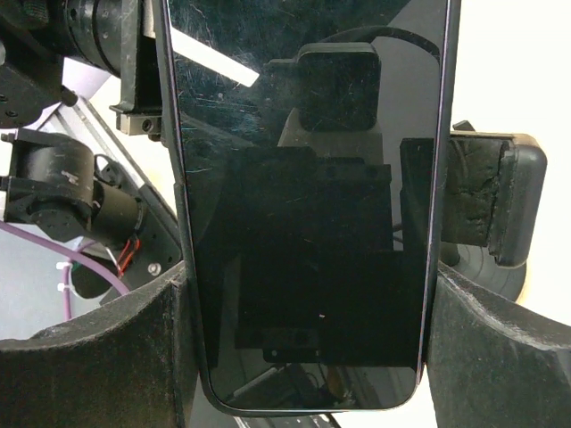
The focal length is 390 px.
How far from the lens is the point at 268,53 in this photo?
93 millimetres

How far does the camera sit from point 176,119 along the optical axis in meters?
0.10

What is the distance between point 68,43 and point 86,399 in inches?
8.78

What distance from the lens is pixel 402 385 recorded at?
0.387 feet

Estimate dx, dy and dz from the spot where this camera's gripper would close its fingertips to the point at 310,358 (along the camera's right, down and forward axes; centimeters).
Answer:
(-0.4, 2.6, -3.3)

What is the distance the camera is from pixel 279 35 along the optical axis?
91mm

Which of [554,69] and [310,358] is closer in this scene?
[310,358]

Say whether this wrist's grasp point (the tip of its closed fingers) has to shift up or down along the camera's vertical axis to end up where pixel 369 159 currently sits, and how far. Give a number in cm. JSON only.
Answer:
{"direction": "up", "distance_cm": 3.2}

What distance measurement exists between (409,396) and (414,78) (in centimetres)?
9.5

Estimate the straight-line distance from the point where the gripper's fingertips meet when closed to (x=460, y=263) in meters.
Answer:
0.19

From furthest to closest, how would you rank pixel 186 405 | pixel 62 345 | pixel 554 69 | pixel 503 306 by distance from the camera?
pixel 554 69 > pixel 186 405 > pixel 503 306 > pixel 62 345

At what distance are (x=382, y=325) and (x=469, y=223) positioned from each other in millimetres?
45

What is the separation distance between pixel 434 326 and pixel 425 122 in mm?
61

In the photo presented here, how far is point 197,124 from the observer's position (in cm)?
9.9

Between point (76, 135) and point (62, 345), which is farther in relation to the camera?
point (76, 135)

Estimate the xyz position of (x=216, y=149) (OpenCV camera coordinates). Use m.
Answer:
(-0.017, -0.016, 0.100)

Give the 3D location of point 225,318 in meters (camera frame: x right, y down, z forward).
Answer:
(-0.017, 0.031, 0.115)

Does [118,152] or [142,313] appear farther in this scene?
[118,152]

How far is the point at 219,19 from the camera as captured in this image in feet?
0.30

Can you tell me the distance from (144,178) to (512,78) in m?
0.43

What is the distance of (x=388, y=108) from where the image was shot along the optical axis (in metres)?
0.09

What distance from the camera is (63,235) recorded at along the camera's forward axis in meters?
0.39

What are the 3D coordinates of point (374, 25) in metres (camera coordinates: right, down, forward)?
(0.021, -0.044, 0.090)

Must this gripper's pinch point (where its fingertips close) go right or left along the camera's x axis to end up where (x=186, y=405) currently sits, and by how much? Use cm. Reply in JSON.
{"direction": "left", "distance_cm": 4.0}

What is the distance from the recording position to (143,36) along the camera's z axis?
18.1cm

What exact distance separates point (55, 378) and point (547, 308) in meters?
0.32

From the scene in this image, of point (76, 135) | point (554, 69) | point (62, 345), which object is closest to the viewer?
point (62, 345)
